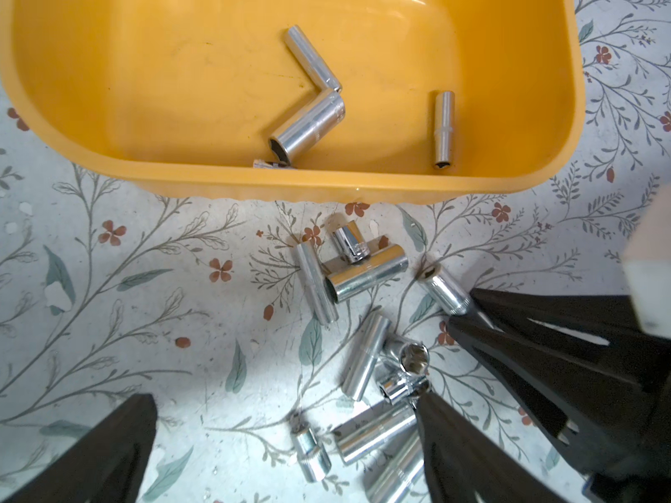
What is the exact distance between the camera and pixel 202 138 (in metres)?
0.157

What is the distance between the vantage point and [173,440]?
13.9 centimetres

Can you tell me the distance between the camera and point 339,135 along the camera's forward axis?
179mm

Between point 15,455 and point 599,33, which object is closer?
point 15,455

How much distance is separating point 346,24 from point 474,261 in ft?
0.553

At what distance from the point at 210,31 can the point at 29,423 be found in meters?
0.226

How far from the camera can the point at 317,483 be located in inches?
6.24

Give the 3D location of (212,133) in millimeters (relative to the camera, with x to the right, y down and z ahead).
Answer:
(-74, -66, 158)

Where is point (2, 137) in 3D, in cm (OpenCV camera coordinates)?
(-18.3, -5.9, 12.8)

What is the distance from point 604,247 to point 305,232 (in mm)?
216

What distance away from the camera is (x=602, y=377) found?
0.452 feet

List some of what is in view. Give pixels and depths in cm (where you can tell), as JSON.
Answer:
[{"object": "storage box", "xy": [300, 185]}, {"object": "metal socket", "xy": [367, 274], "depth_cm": 16.8}]

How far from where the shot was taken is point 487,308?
19.4 cm

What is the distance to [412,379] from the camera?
0.582 ft

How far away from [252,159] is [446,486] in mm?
161

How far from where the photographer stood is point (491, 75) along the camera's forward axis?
7.66 inches

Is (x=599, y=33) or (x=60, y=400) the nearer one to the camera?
(x=60, y=400)
